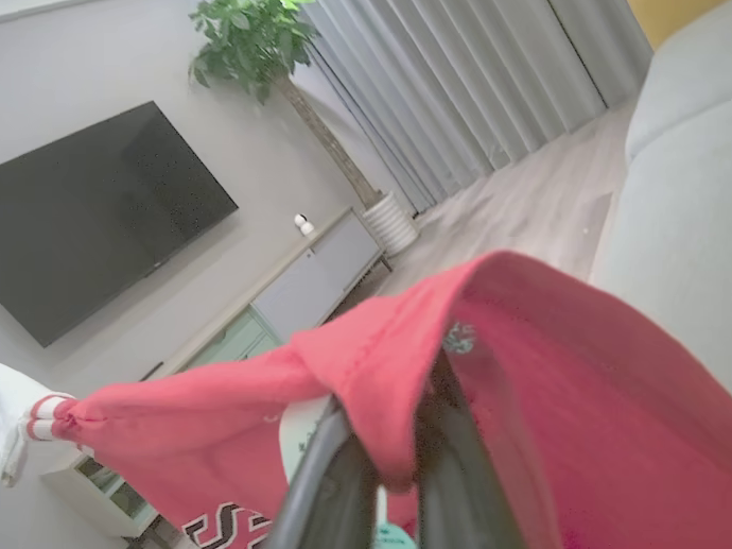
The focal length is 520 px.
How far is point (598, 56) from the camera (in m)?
3.19
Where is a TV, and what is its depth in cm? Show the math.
Position in the image: (68, 222)
Opposite edges: (34, 150), (130, 285)
Apparent span = sqrt((130 - 34)^2 + (285 - 150)^2) = 166 px
Actual span: about 72.9 cm
Depth = focal length * actual span / apparent span = 520 * 72.9 / 166 = 228.4 cm
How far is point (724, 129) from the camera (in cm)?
101.8
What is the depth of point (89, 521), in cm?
207.3
